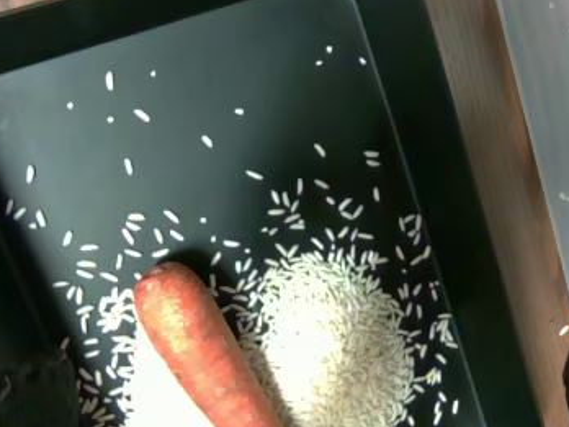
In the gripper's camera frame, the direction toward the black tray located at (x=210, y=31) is up.
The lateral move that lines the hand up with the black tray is 4.3 cm left.
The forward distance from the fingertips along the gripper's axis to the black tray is 14.9 cm.
